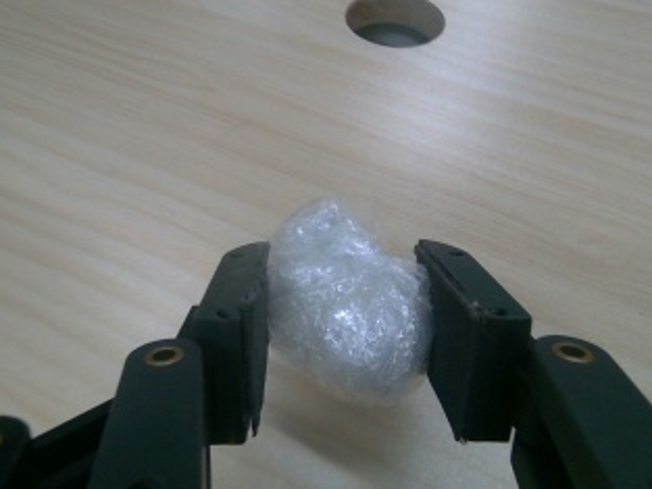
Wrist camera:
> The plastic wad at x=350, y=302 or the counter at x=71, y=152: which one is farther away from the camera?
The counter.
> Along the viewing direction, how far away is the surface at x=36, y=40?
8.2 inches.
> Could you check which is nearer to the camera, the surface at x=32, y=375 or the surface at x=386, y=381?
The surface at x=386, y=381.
